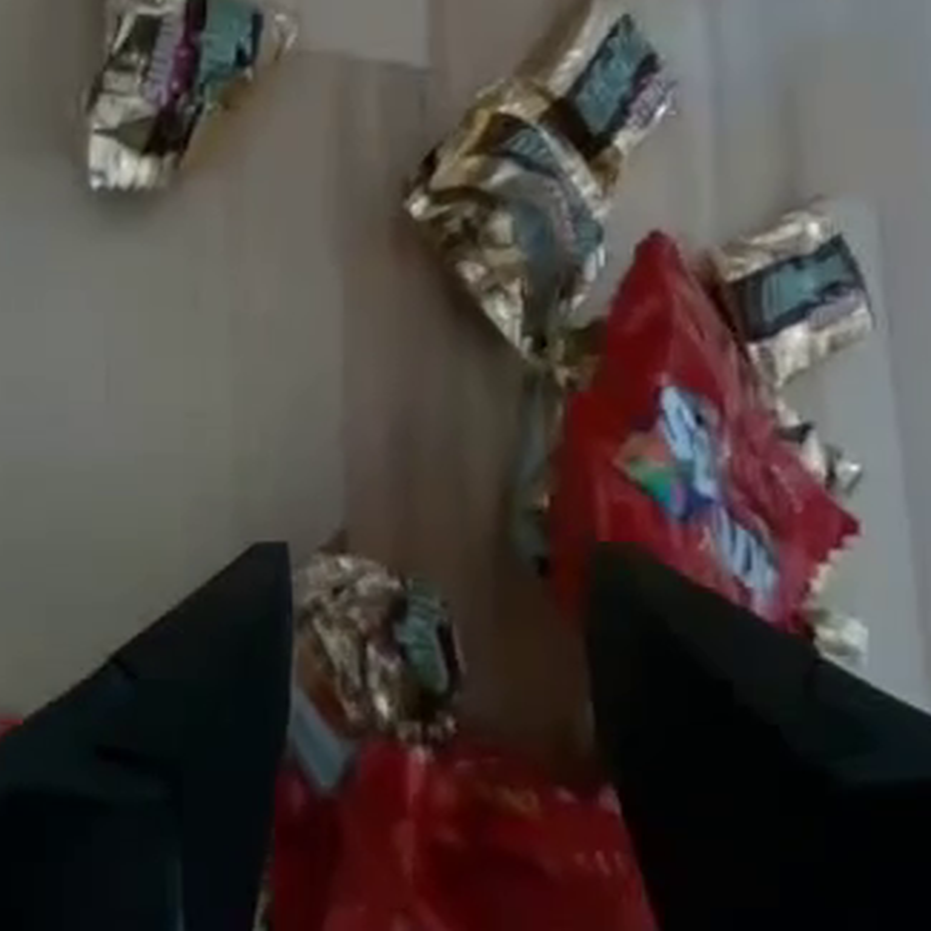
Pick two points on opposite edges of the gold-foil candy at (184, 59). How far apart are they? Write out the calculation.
Real size: about 2.8 cm
Edge pixels: (104, 54), (270, 65)
Size in the image = sqrt((270 - 104)^2 + (65 - 54)^2) = 166 px
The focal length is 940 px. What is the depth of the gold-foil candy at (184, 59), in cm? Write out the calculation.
Distance from the camera = focal length * real size / size in the image = 940 * 2.8 / 166 = 15.9 cm
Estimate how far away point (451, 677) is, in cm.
15.8
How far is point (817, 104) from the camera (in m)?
0.220
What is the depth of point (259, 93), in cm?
17.2
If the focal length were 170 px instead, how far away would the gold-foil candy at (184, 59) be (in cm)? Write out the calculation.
Distance from the camera = focal length * real size / size in the image = 170 * 2.8 / 166 = 2.9 cm
